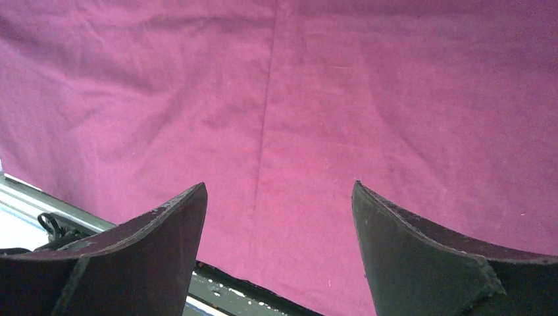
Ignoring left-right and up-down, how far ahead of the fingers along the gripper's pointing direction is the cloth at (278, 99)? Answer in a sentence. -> Ignoring sideways offset, the cloth is ahead of the fingertips along the tool axis by 15.0 cm.
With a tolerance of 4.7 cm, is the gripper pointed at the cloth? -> no
